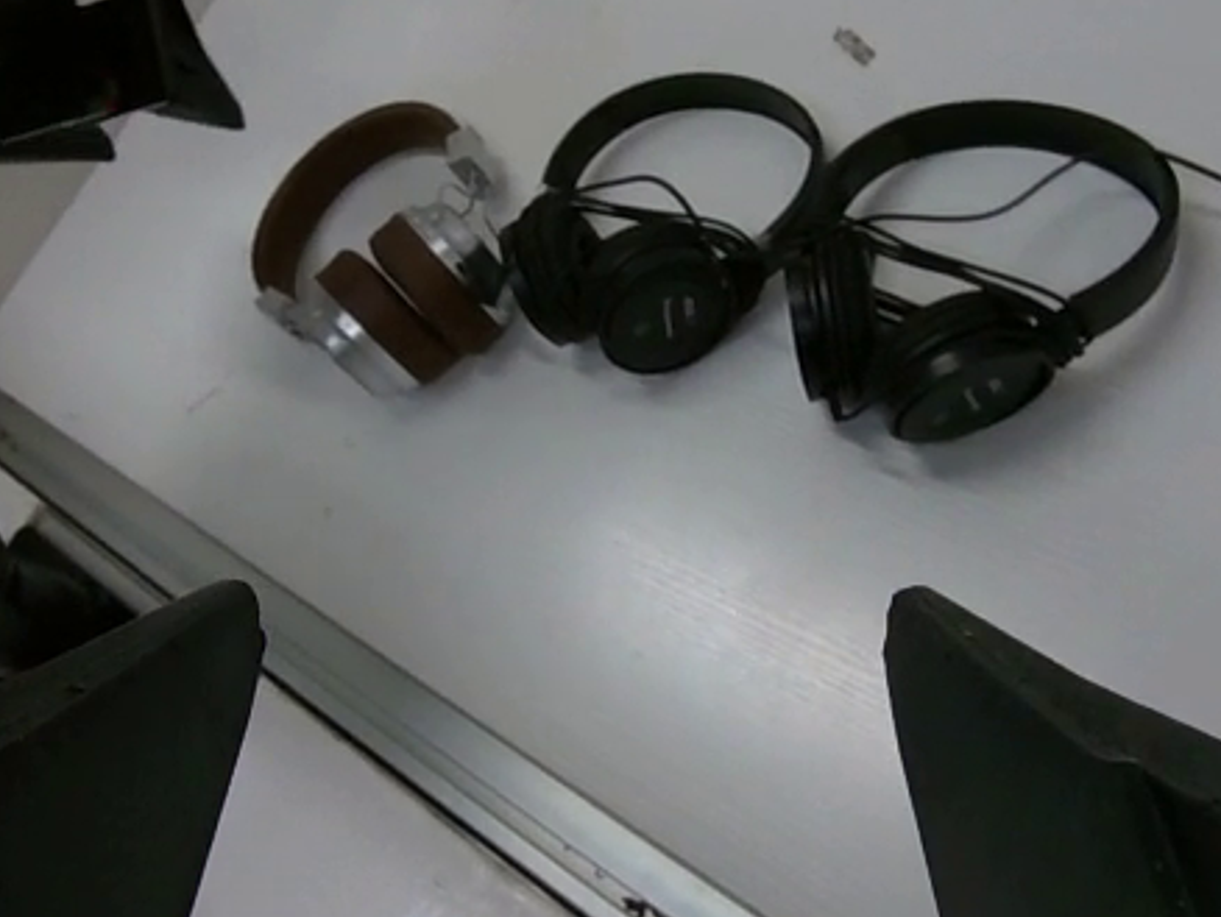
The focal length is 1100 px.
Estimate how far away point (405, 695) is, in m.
0.520
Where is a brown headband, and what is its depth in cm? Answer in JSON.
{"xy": [402, 126], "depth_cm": 65.5}
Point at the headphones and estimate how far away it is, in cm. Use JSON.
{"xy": [954, 363], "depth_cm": 39.6}
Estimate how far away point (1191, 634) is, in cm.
38.6
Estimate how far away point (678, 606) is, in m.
0.476
